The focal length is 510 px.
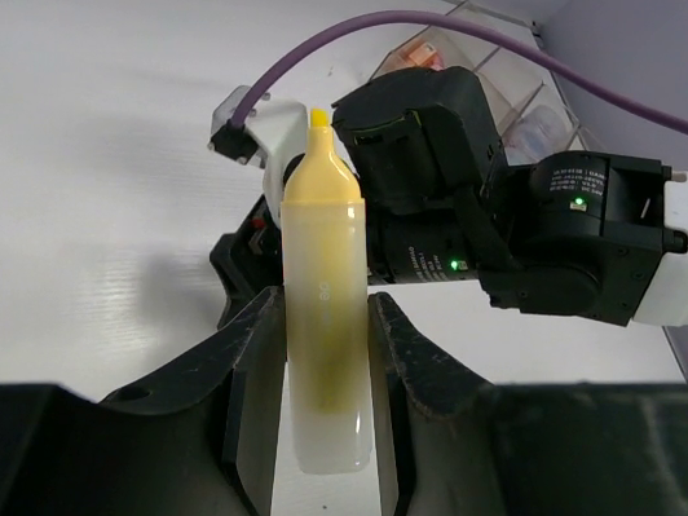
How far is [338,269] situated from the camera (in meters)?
0.13

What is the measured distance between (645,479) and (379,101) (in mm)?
220

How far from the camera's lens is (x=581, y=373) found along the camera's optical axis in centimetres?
58.6

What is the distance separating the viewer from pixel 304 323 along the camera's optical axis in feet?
0.45

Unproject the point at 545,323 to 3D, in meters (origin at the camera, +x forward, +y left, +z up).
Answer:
(0.588, -0.235, -0.077)

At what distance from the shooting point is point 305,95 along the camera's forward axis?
54.5cm

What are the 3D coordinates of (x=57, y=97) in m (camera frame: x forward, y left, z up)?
(0.408, 0.234, 0.131)

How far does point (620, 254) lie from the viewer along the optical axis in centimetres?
21.7

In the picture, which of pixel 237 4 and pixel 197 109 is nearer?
pixel 197 109

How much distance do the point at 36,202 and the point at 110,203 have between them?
0.164 ft

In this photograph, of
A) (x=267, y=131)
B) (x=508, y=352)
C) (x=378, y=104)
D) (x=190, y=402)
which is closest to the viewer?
(x=190, y=402)

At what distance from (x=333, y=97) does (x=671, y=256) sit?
42.5 centimetres

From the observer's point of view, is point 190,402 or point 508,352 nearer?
point 190,402

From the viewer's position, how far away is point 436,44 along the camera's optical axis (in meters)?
0.70

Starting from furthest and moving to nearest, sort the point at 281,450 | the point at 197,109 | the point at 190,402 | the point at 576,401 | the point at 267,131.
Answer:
the point at 197,109
the point at 281,450
the point at 267,131
the point at 190,402
the point at 576,401

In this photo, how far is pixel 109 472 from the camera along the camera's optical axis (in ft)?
0.15

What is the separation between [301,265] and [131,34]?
43.6 cm

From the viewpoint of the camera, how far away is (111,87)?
43.5cm

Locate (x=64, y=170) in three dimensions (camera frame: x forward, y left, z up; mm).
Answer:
(388, 216, 68)

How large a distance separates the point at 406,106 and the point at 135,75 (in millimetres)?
332

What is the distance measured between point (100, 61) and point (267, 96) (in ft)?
0.80

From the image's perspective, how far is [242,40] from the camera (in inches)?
20.93

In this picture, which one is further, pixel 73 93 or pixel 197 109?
pixel 197 109
